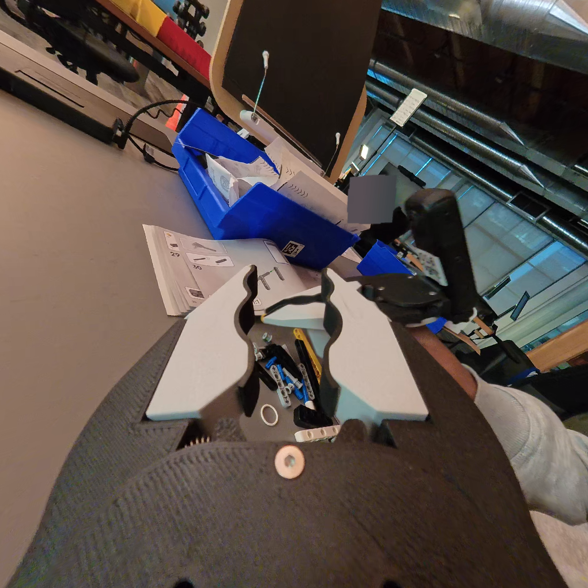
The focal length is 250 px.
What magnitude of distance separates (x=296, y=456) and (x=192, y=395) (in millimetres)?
32

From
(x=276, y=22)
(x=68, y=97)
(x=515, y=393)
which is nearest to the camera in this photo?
(x=515, y=393)

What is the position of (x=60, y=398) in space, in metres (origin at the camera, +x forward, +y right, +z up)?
(0.126, -0.119, -0.053)

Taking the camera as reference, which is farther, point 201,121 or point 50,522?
point 201,121

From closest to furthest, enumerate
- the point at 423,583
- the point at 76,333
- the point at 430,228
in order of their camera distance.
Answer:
the point at 423,583
the point at 76,333
the point at 430,228

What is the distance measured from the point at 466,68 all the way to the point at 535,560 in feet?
18.903

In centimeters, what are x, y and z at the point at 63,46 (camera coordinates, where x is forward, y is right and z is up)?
(148.1, -138.5, 148.8)

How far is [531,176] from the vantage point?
413.6 cm

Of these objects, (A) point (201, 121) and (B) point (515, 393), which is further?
(A) point (201, 121)

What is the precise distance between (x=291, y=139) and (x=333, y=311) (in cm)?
47.6

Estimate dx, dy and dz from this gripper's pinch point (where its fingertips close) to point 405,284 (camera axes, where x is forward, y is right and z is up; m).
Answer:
(0.085, 0.107, -0.005)

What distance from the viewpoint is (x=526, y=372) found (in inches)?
69.17

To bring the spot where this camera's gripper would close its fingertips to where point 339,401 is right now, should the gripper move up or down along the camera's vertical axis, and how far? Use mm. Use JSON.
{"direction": "down", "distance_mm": 46}

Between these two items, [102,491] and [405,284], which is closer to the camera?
[102,491]

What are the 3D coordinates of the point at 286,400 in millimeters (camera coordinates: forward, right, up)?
(215, -7, -92)

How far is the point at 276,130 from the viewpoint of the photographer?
446 millimetres

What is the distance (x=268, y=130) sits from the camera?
0.426 metres

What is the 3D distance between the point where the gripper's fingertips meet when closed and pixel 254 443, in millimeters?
111

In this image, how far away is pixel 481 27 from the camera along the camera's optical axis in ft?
7.726

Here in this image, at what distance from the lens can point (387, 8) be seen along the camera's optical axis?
3131 mm

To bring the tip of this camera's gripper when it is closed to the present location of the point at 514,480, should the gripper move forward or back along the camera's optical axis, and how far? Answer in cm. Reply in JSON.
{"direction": "back", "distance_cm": 10.1}

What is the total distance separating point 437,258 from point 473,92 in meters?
5.895

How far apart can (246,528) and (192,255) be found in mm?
268

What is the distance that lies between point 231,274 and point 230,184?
0.352 ft

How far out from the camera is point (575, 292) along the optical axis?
4.785 metres

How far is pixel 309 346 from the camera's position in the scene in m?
0.290

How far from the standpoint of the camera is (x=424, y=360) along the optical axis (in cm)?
7.8
